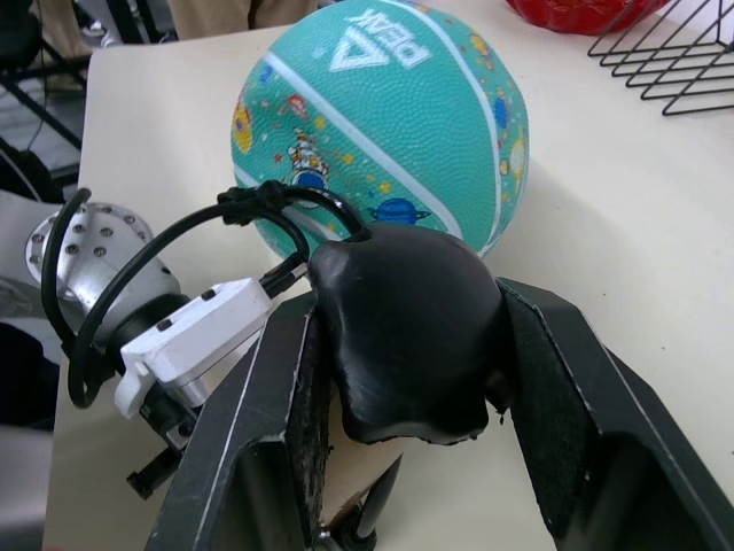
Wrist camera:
Prompt: In terms of distance to the camera, which is greater: the point at x=569, y=229 or the black T-handle at x=404, y=332?
Response: Probably the point at x=569, y=229.

Prompt: What depth does the camera see the point at x=210, y=343 at? (Unit: centimeters) No need to be exact.
Response: It's 16 cm away.

Prompt: Is the point at x=413, y=180 in excess of 30 cm from the lens? Return a boolean.
Response: False

Prompt: Say which is nearer to the lens: the point at x=719, y=246 or the point at x=411, y=123.
Response: The point at x=411, y=123 is the nearer one.

Prompt: The point at x=272, y=75 from the black T-handle at x=404, y=332, distance? (Unit: centimeters) No need to be exact.
Response: Just about 18 cm.

Prompt: Determine whether the point at x=428, y=63 is positioned at a distance of less than 40 cm from the camera. Return a boolean.
Response: True

Prompt: How far does the point at x=272, y=75 lie from the point of view of this shot? (Unit: centimeters) No need to be exact.
Response: The camera is 21 cm from the point at x=272, y=75.

